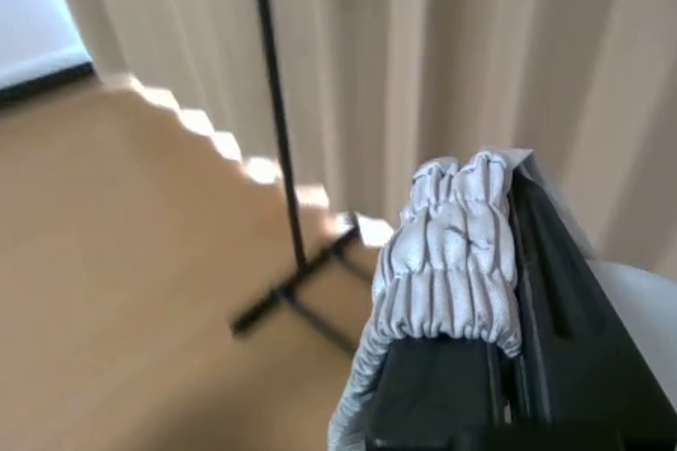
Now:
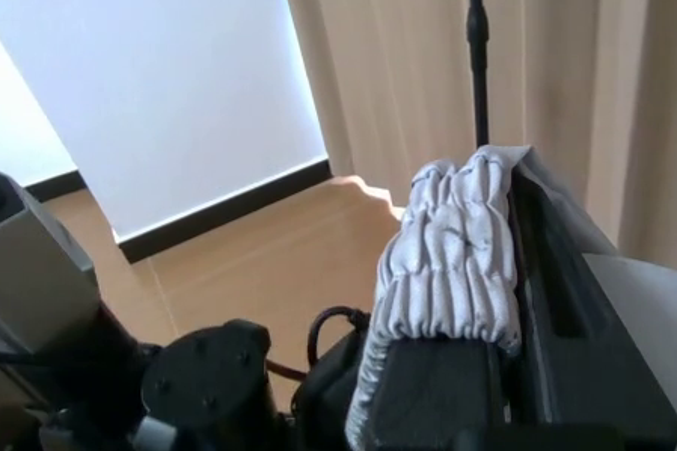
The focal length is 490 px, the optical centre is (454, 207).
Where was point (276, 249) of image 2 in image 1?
[30, 172]
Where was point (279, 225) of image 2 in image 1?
[31, 143]
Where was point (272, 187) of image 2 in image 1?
[13, 96]
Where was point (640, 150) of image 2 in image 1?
[432, 37]
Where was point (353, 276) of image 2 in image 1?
[140, 197]
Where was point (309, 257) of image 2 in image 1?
[79, 179]
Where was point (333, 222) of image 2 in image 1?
[109, 137]
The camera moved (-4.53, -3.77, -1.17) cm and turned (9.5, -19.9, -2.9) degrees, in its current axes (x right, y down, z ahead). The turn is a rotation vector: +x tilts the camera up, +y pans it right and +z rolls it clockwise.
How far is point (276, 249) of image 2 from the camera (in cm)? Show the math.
Match in image 1: (30, 172)
Lens distortion: too large to triangulate
Depth ≈ 169.1 cm
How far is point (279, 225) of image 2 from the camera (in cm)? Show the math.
Match in image 1: (31, 143)
Lens distortion: too large to triangulate
Depth ≈ 180.6 cm
